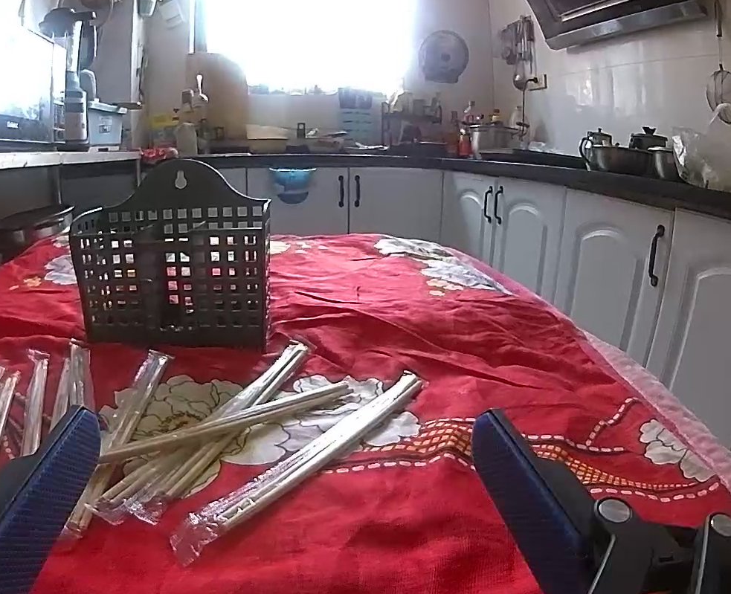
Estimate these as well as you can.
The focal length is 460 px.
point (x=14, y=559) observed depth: 5.3 cm
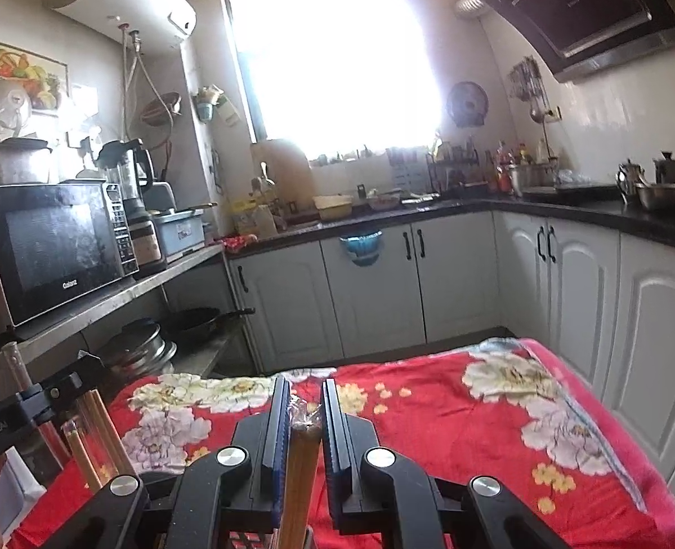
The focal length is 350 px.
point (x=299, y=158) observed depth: 194.4 cm
